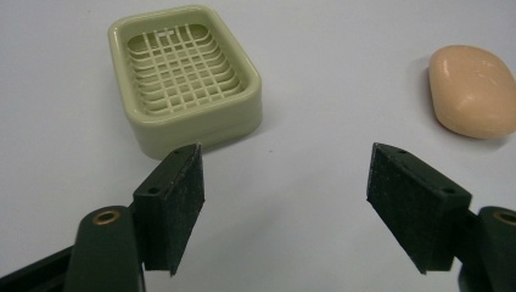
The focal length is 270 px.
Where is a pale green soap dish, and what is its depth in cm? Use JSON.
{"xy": [189, 78], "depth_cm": 19.4}
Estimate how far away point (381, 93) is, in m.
0.210
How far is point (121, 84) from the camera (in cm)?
16.2
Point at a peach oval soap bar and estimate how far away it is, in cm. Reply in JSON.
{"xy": [471, 79], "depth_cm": 18.6}
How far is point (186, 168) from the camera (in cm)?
8.3
